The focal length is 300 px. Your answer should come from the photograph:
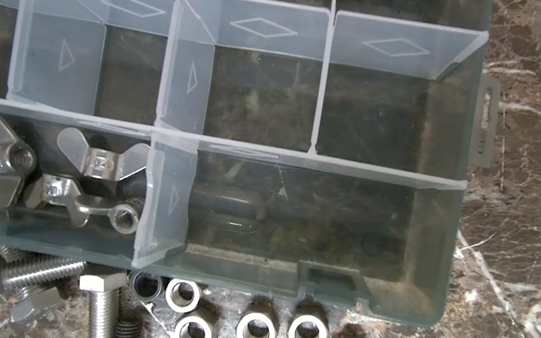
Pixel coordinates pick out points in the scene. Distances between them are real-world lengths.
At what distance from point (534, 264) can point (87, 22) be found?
310 mm

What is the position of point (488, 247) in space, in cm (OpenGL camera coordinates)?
(14.0, -4.7, -17.6)

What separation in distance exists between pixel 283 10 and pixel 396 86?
88mm

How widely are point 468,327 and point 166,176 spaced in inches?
7.88

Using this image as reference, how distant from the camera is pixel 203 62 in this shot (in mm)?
189

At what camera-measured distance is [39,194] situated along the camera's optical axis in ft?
0.68

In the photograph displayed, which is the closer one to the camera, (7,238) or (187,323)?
(7,238)

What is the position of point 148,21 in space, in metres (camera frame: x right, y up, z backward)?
(-0.070, 0.080, -0.195)

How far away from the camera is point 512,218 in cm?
17.6

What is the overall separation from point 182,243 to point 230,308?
0.05 meters

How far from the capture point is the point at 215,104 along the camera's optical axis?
206 mm

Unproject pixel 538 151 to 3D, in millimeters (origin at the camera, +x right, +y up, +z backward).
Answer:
(171, 11, -178)

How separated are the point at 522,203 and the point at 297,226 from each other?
0.14 meters

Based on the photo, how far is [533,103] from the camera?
181 millimetres

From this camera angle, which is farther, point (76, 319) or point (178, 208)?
point (76, 319)

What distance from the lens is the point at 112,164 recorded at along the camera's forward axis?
0.20 meters

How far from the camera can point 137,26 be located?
0.680 feet

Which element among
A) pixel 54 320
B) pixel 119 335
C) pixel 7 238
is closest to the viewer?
pixel 7 238

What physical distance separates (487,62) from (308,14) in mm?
127

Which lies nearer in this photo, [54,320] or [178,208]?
[178,208]

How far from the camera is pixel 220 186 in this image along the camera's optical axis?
201mm

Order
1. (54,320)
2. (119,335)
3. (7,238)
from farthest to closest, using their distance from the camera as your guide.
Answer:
(54,320)
(119,335)
(7,238)

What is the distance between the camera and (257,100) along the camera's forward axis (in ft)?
0.67
